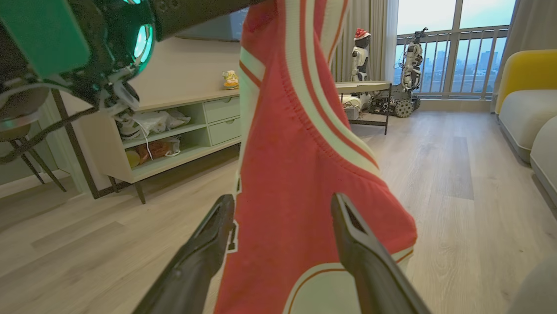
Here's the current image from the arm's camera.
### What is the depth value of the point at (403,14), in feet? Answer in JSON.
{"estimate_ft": 11.0}

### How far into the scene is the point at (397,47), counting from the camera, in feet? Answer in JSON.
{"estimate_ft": 11.1}

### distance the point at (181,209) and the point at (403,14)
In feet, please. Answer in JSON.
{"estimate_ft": 12.3}

